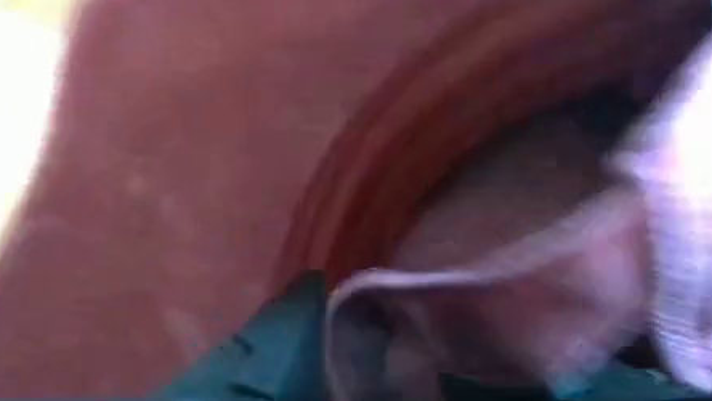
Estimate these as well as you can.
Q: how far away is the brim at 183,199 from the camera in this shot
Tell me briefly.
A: Approximately 13.0cm.
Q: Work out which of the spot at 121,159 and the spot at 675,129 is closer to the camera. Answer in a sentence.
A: Pretty sure it's the spot at 675,129.
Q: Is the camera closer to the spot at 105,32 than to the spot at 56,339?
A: No.
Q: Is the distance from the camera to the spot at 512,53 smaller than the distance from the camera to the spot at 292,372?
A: No.
